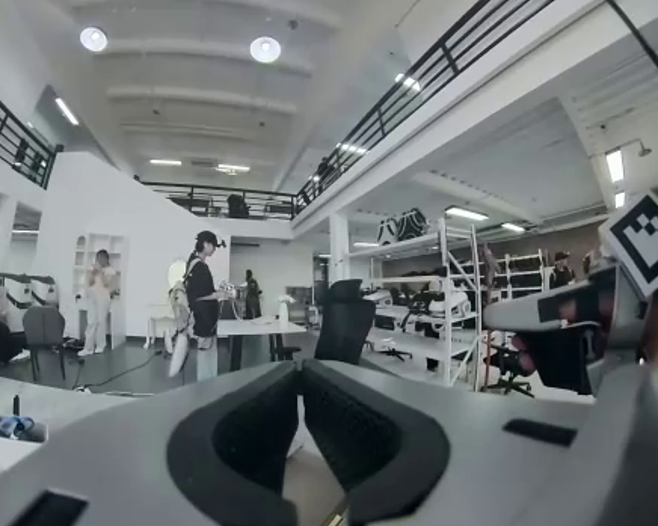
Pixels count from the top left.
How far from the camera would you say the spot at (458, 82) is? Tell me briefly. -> From where the picture was taken, the spot at (458, 82) is about 158.4cm away.
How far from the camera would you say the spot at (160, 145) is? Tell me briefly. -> From where the picture was taken, the spot at (160, 145) is about 568.0cm away.
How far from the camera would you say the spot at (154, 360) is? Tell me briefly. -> From where the picture was taken, the spot at (154, 360) is about 242.8cm away.
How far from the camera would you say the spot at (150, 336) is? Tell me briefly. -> From where the picture was taken, the spot at (150, 336) is about 289.6cm away.
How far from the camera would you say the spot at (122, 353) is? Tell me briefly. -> From where the picture was taken, the spot at (122, 353) is about 237.6cm away.
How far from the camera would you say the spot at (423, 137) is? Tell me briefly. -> From where the picture was taken, the spot at (423, 137) is about 210.0cm away.
